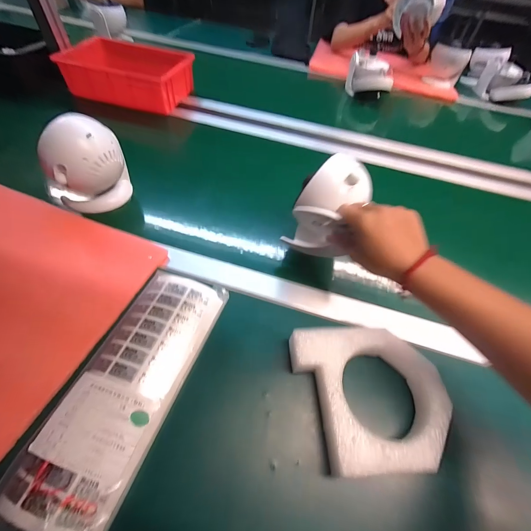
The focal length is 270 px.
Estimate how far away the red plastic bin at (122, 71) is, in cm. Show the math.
Endpoints: (50, 57), (194, 84)
Physical span ~ 39.7 cm
Span in pixels = sqrt((194 - 50)**2 + (84 - 57)**2) = 147 px
Distance = focal length * physical span / span in pixels = 270 * 39.7 / 147 = 72.9 cm
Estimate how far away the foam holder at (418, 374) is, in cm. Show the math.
Endpoints: (292, 372), (438, 372)
Physical span ~ 16.6 cm
Span in pixels = 438 - 292 = 146 px
Distance = focal length * physical span / span in pixels = 270 * 16.6 / 146 = 30.7 cm
